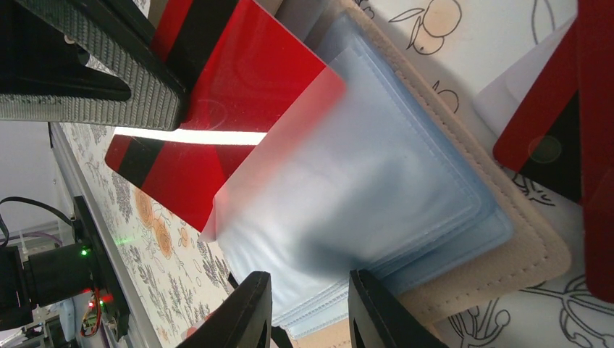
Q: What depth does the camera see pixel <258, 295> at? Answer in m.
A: 0.076 metres
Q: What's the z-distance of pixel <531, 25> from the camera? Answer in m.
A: 0.062 metres
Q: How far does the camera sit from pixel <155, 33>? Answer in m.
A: 0.092 metres
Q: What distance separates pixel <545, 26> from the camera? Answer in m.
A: 0.061 metres
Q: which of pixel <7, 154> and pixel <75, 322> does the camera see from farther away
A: pixel <75, 322>
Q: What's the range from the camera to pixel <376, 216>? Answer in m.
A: 0.087 metres
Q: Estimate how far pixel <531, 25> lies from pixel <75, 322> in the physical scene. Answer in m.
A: 0.911 metres
